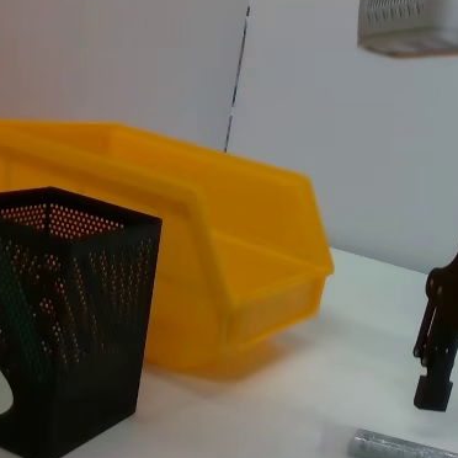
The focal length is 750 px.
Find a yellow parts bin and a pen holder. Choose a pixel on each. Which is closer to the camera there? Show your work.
Yellow parts bin: pixel (245, 267), depth ≈ 56.0 cm
Pen holder: pixel (48, 277), depth ≈ 32.5 cm
Comparison: 32.5 < 56.0
Closer to the camera: pen holder
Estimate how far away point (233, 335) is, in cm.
43.9
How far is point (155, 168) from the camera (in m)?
0.587
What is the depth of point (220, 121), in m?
0.865
